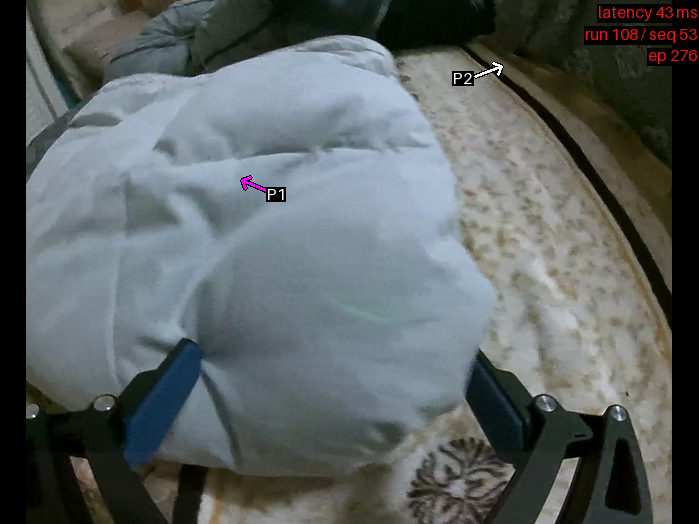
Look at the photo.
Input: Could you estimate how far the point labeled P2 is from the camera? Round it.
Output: 15 in
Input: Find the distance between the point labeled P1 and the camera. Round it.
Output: 4 in
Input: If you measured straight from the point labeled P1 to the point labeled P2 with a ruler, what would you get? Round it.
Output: 19 in
